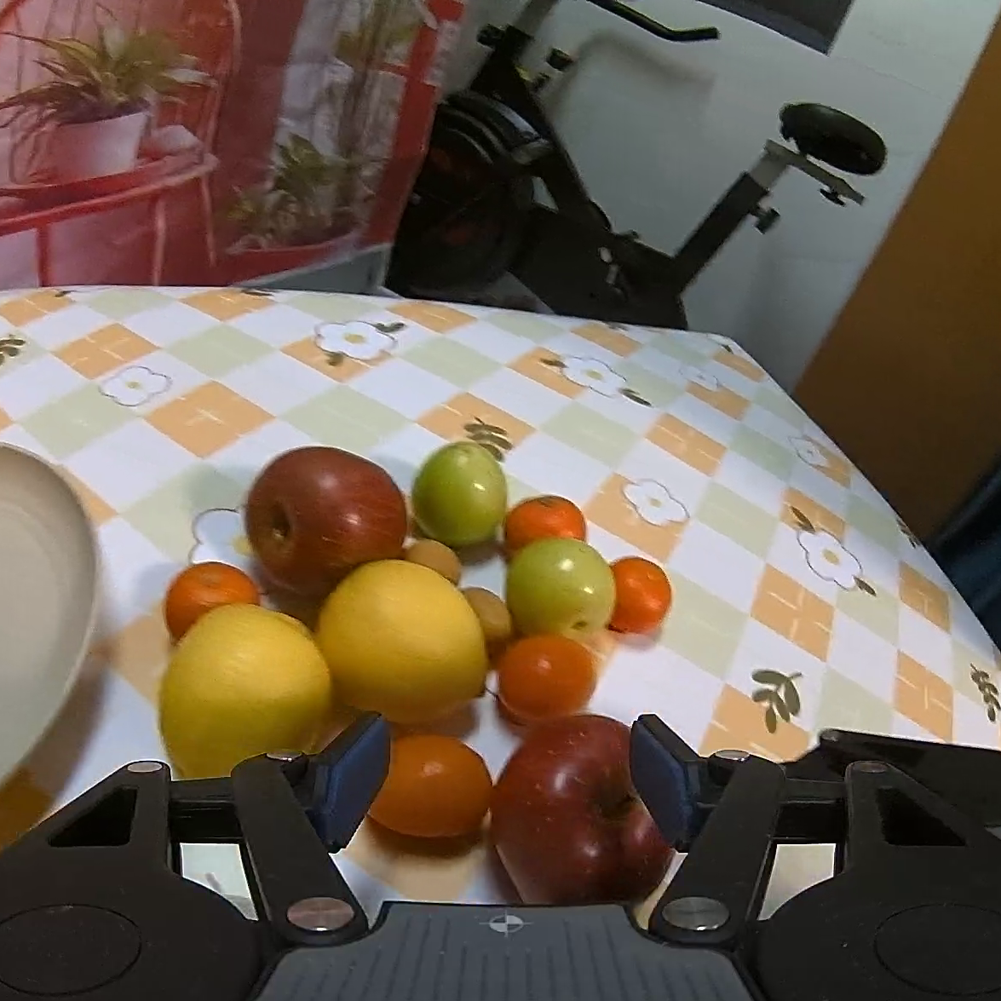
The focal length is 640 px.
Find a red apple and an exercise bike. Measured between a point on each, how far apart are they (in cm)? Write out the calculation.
Red apple: at (324, 513), depth ≈ 22.9 cm
Exercise bike: at (475, 221), depth ≈ 123.8 cm
Gap across the image ≈ 75.1 cm
Depth gap = 123.8 - 22.9 = 100.9 cm
Total distance = sqrt(gap across the image^2 + depth gap^2) = sqrt(75.1^2 + 100.9^2) = 125.8 cm
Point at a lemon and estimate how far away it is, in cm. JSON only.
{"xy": [248, 682], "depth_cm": 17.4}
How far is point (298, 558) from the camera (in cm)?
23.2
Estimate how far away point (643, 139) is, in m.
1.20
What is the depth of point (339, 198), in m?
1.03
